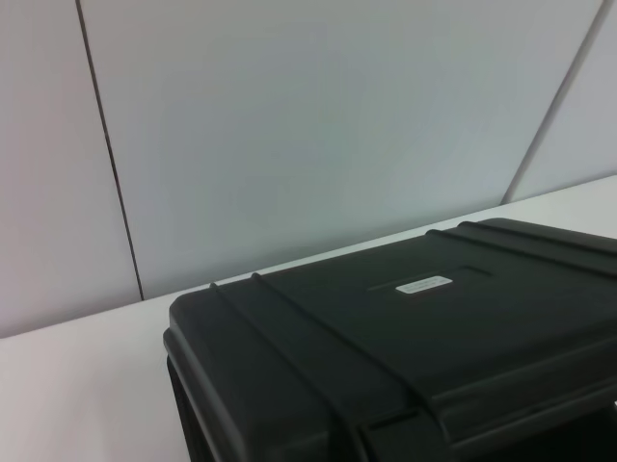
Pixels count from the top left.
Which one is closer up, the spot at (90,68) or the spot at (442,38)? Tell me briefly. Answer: The closer one is the spot at (90,68).
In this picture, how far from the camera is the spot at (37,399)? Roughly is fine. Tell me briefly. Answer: It's roughly 455 mm from the lens.
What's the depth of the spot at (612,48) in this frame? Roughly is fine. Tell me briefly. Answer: 529 mm, roughly.
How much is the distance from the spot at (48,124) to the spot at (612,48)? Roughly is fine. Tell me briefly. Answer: Approximately 471 mm.
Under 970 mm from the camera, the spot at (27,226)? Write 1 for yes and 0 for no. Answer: 1
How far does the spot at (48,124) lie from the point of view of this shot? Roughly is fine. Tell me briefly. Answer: I'd say 372 mm.
